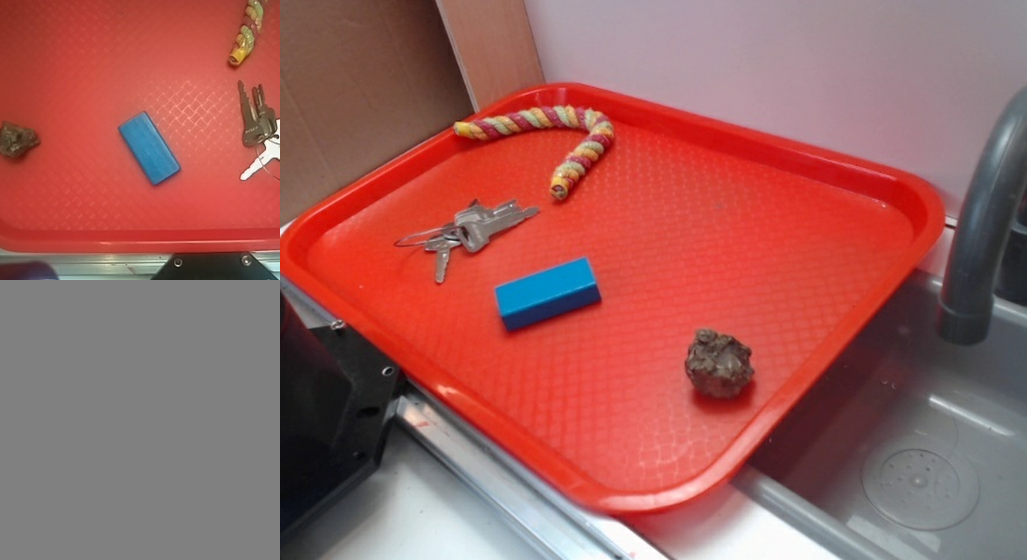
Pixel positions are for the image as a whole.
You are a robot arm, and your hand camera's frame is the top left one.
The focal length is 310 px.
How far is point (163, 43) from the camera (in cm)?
29.2
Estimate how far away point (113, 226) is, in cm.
28.2
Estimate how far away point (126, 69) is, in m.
0.290
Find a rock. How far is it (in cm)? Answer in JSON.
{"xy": [16, 140], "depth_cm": 26.1}
